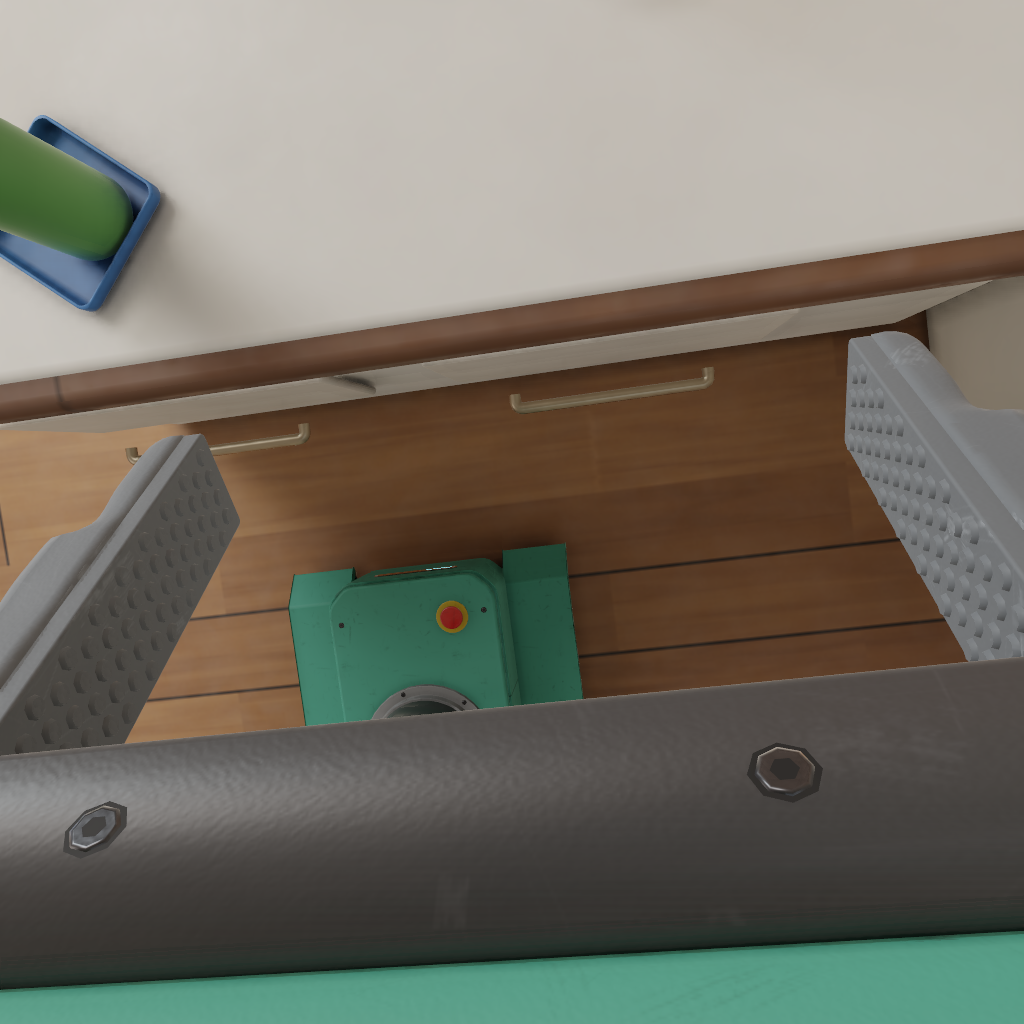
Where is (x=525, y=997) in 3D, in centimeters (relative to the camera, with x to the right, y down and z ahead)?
(0.1, 2.7, 4.8)

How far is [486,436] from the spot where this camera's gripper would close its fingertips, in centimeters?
133.7

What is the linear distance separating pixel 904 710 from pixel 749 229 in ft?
2.203

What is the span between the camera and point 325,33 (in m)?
0.695

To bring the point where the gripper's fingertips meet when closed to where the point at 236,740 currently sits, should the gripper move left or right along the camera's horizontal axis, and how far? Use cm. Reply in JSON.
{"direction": "left", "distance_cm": 2.4}

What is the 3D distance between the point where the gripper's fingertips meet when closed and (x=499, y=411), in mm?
1336

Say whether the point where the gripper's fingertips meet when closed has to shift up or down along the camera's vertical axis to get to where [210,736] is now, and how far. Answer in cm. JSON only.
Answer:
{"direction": "down", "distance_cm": 3.2}

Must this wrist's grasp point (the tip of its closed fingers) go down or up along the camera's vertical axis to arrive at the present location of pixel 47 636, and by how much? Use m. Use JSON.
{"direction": "down", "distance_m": 0.029}

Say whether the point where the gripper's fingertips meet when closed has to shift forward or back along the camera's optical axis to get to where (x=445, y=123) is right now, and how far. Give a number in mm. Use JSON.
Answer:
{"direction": "forward", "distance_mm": 537}

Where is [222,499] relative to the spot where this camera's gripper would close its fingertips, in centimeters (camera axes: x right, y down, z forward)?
(-5.4, 1.1, 0.4)

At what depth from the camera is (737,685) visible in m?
0.065

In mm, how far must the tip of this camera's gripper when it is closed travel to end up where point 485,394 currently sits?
1340

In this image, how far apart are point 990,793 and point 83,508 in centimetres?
172.5

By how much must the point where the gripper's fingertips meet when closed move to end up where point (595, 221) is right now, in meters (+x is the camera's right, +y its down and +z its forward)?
(0.065, -0.217, 0.530)

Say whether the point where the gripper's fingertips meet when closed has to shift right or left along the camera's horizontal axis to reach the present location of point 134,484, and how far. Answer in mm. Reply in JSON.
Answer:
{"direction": "left", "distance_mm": 63}

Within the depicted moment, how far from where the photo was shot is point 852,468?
1.421 meters

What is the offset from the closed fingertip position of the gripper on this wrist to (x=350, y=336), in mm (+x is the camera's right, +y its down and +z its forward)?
(-136, -133, 563)

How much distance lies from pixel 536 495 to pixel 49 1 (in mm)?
961

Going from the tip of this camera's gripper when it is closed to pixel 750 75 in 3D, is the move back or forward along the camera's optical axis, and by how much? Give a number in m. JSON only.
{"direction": "forward", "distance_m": 0.509}

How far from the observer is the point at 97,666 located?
0.116 metres
